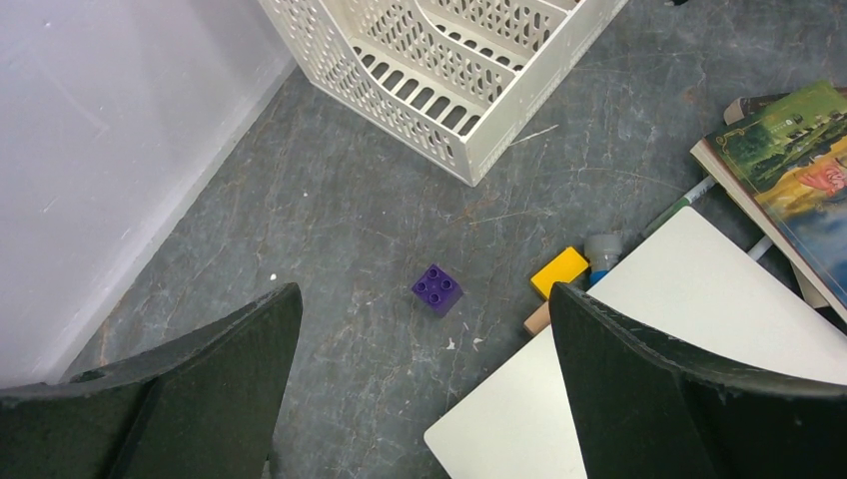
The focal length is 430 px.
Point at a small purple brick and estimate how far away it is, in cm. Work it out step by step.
Location: (436, 288)
Endpoints: (422, 275), (454, 305)
Apparent size = √((454 - 422)² + (305 - 275)²) = 44 px
Physical size ≈ 4.0 cm
Distance from the camera = focal length × physical size / apparent size = 430 × 4.0 / 44 = 39.1 cm
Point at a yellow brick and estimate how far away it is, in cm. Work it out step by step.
Location: (568, 264)
Endpoints: (537, 291), (580, 255)
Apparent size = √((580 - 537)² + (291 - 255)²) = 56 px
Physical size ≈ 5.2 cm
Distance from the camera = focal length × physical size / apparent size = 430 × 5.2 / 56 = 39.9 cm
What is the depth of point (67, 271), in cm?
45.5
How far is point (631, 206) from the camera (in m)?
0.417
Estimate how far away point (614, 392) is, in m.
0.099
